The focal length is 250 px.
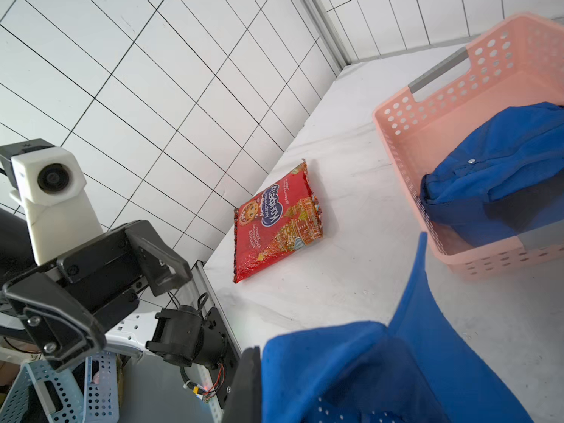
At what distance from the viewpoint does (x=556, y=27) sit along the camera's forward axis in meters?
0.322

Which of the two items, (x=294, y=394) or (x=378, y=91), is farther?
(x=378, y=91)

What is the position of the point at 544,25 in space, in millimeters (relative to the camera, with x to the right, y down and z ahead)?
(313, -207, 336)

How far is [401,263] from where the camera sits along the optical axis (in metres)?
0.385

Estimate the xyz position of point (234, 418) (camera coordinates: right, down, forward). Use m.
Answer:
(-0.012, 0.047, 0.060)

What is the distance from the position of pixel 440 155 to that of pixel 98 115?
666 mm

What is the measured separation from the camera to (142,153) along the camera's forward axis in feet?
1.933

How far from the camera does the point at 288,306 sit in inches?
18.58

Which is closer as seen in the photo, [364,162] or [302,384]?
[302,384]

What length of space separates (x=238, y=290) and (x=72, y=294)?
434 millimetres

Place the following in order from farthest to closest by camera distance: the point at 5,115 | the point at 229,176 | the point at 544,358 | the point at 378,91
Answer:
the point at 229,176
the point at 378,91
the point at 5,115
the point at 544,358

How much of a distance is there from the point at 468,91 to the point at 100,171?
0.730m

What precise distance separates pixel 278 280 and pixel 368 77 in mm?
529

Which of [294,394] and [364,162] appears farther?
[364,162]

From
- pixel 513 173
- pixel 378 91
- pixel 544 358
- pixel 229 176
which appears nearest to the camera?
pixel 544 358

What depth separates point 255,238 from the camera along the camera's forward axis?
57.3 cm

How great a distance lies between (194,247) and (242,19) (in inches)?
22.64

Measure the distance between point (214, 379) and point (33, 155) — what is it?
1.544 ft

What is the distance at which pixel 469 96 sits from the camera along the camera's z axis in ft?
1.454

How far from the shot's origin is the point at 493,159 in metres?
0.322

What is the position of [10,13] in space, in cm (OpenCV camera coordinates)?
(-48.3, -32.9, 41.8)

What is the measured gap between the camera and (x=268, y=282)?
0.535 metres

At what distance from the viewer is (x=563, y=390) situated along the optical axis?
242mm
